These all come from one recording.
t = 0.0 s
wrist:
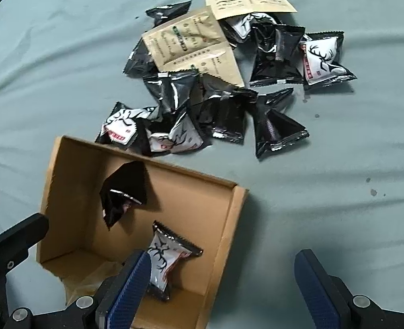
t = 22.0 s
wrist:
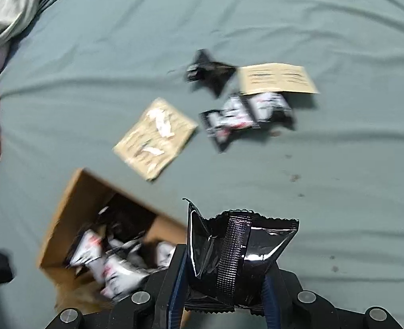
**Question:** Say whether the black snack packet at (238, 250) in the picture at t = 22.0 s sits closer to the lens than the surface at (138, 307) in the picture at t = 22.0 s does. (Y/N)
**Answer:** N

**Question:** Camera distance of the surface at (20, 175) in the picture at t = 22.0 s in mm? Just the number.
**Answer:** 360

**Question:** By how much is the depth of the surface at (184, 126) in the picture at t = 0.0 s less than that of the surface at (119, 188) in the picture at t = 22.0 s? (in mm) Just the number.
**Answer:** 103

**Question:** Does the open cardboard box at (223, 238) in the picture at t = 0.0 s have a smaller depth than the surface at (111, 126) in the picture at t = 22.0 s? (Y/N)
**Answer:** Y

